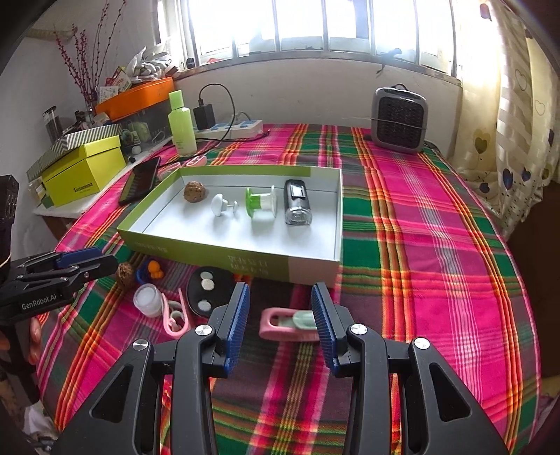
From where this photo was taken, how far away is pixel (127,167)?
0.475m
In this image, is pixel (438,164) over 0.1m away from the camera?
yes
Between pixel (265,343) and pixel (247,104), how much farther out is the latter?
0.448m
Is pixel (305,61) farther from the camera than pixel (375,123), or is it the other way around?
pixel (305,61)
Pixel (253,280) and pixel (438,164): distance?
0.430m
